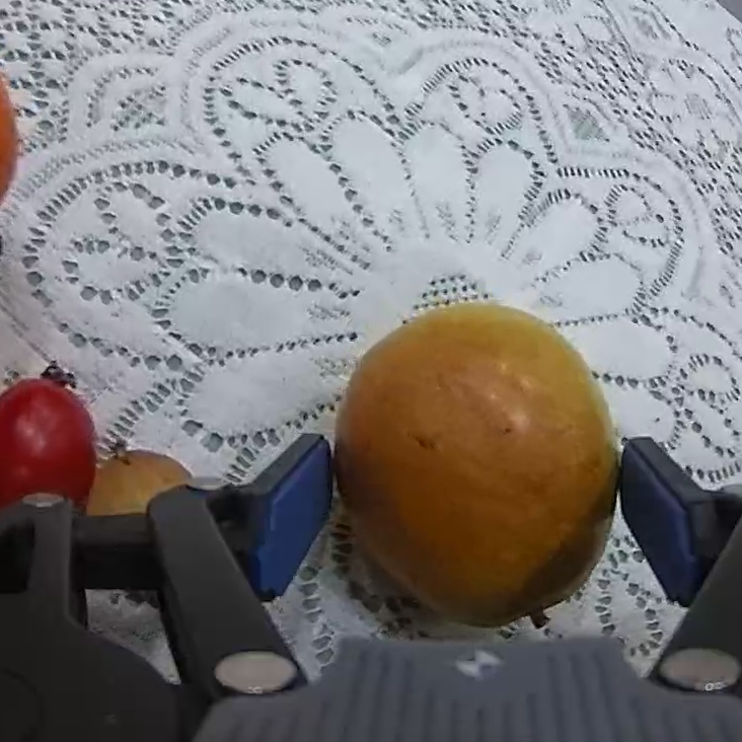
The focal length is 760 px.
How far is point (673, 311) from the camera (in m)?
0.257
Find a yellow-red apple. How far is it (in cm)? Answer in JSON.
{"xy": [477, 461], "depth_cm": 12.2}
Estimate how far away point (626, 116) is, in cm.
30.2
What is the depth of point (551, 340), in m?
0.137
